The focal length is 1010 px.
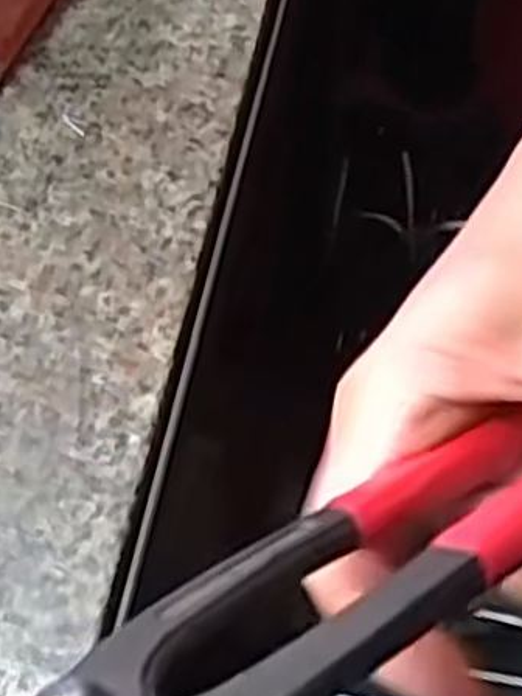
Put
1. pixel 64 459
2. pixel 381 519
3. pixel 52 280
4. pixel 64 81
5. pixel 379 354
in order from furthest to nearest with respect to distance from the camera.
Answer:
pixel 64 81 → pixel 52 280 → pixel 64 459 → pixel 379 354 → pixel 381 519

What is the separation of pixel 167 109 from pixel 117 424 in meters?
0.136

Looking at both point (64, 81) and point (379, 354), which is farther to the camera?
point (64, 81)

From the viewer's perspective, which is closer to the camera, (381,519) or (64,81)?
(381,519)

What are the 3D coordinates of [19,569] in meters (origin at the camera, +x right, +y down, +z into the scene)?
(-0.074, 0.068, 0.308)

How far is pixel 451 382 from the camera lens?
20.9 centimetres

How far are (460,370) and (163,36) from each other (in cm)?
25.6

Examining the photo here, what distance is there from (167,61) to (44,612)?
22.4cm

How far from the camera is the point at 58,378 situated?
1.113 feet

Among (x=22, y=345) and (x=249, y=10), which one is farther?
(x=249, y=10)

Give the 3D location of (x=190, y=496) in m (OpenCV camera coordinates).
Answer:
(-0.076, 0.159, 1.092)

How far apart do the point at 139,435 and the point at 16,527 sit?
4.8 cm

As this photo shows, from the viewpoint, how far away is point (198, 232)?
1.204 feet

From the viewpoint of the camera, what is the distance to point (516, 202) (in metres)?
0.232

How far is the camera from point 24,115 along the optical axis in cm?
39.5

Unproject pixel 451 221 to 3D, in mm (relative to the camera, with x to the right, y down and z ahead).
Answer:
(192, -129, 1045)

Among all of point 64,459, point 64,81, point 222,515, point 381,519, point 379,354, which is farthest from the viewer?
point 222,515

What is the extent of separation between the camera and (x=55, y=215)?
371 mm

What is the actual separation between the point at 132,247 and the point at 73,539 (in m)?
0.109

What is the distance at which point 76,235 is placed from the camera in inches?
14.46

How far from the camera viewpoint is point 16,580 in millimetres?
306

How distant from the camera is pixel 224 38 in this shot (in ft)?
1.352

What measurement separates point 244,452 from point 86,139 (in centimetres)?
71.7
